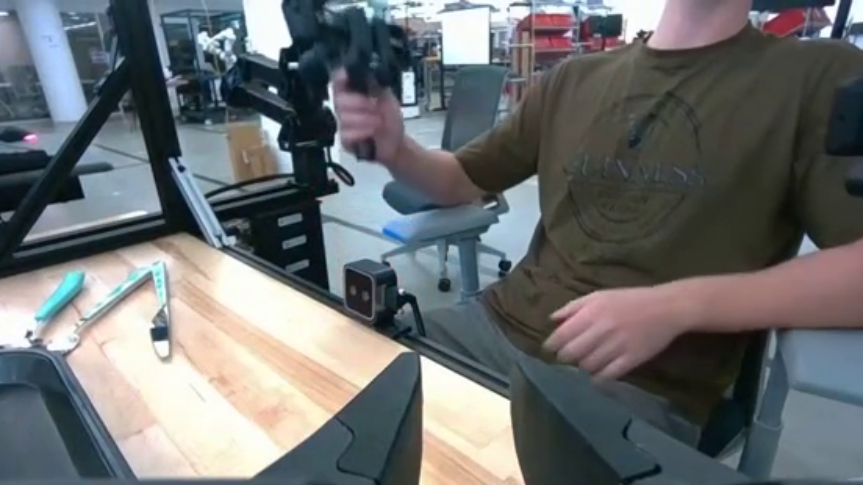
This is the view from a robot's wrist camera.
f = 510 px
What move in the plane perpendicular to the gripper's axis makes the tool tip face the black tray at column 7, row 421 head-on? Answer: left 30.0 cm; down 15.3 cm
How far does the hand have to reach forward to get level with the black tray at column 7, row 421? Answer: 19.9 cm
